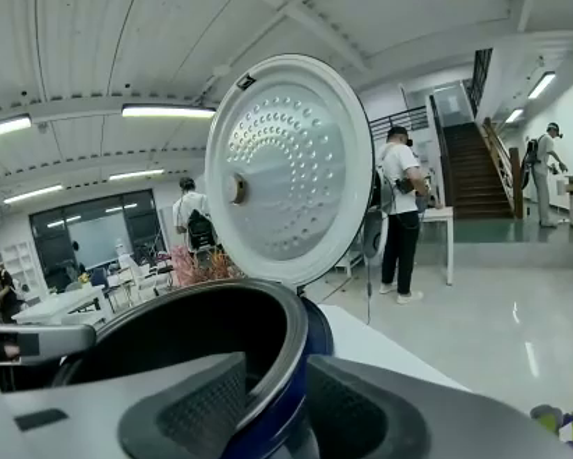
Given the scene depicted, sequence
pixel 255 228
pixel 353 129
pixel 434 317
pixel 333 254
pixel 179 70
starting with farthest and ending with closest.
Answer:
pixel 179 70 → pixel 434 317 → pixel 255 228 → pixel 333 254 → pixel 353 129

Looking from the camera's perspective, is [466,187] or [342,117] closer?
[342,117]

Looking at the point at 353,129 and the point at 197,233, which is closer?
the point at 353,129

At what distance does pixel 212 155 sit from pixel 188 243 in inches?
82.11

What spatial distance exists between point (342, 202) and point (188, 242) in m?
2.258

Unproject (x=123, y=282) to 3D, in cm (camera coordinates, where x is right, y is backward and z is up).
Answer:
(-299.2, -317.1, -90.6)

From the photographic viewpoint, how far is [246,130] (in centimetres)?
26.7

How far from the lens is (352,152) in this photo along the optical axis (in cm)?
16.8

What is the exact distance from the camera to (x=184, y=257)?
10.137 feet

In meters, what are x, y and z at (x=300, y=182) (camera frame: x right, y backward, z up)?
(0.015, -0.222, 0.050)

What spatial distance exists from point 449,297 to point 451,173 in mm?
3965

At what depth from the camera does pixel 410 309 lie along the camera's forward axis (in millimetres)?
1702

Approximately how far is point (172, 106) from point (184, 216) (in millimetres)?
1357

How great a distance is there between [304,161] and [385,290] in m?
2.275

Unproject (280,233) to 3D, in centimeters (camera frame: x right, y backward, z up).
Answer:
(-0.7, -25.1, -0.5)

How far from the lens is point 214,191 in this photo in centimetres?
33.1

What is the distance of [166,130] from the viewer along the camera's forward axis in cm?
328.4

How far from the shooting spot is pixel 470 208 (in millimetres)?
3894

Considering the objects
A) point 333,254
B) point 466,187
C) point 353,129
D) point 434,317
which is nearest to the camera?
point 353,129

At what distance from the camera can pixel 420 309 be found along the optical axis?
1661 millimetres

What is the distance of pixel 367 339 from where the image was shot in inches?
16.19

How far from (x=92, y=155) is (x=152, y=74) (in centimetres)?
239.1

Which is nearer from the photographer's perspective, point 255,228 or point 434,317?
point 255,228
